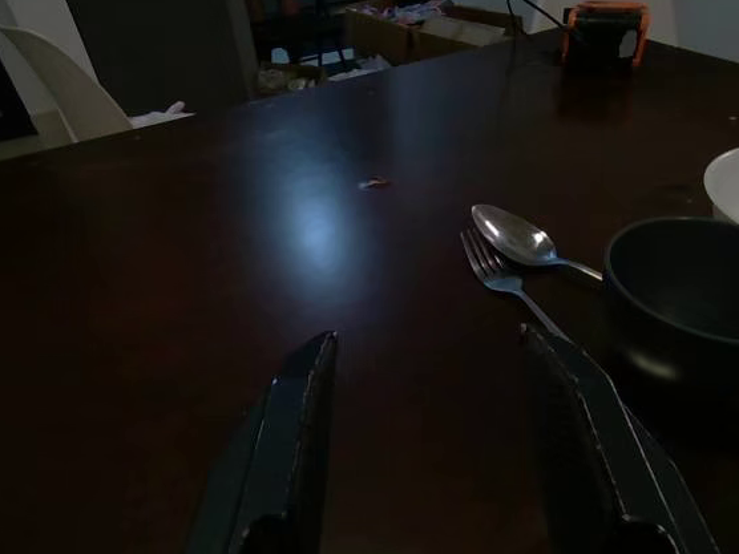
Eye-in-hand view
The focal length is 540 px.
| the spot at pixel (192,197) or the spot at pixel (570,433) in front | the spot at pixel (570,433) |
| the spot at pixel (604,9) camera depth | 647 mm |
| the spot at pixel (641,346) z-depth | 250 mm |
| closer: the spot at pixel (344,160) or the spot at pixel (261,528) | the spot at pixel (261,528) |
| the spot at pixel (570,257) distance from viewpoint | 375 mm |
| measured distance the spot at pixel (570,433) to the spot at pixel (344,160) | 475 mm |
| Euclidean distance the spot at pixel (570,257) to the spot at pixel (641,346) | 134 mm |
